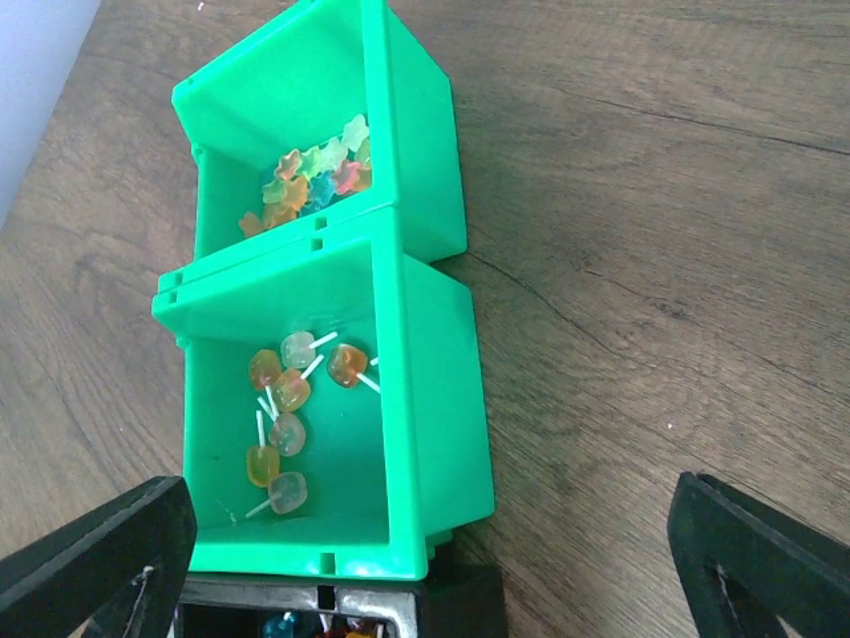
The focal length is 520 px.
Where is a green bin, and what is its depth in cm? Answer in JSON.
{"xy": [393, 461], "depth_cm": 16.1}
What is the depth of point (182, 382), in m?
0.355
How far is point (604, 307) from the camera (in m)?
0.214
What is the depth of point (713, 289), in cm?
19.3
